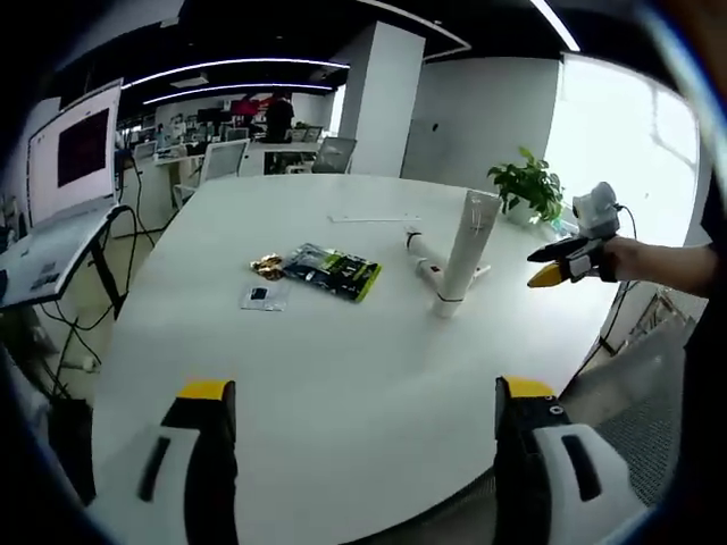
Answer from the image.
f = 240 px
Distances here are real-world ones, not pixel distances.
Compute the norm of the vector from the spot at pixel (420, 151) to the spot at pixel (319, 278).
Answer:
About 3840 mm, straight-line.
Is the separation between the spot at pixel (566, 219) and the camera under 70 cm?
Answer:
No
